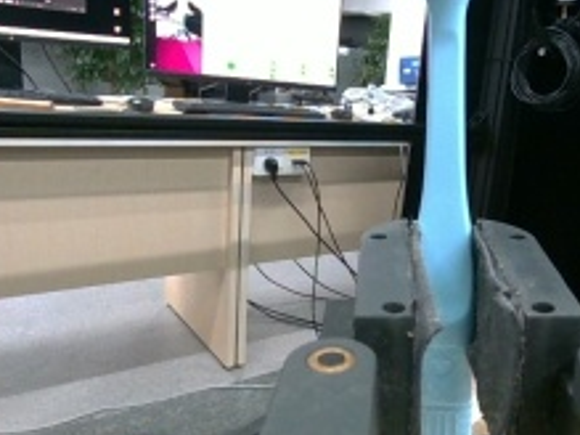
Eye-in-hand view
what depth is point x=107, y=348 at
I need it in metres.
~1.84 m.
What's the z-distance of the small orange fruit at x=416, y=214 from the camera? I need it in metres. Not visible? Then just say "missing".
missing
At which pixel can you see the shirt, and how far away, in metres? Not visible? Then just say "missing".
missing
